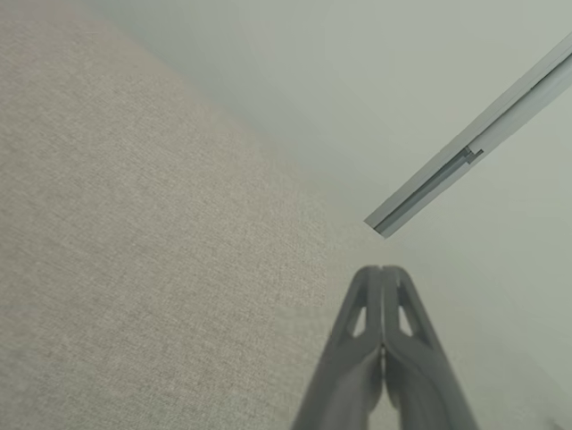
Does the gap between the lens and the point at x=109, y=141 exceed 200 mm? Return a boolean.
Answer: True
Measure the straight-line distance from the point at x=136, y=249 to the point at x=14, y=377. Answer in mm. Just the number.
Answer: 89
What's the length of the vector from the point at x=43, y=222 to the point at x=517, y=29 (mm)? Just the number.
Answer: 658
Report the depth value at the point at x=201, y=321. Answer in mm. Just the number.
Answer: 251
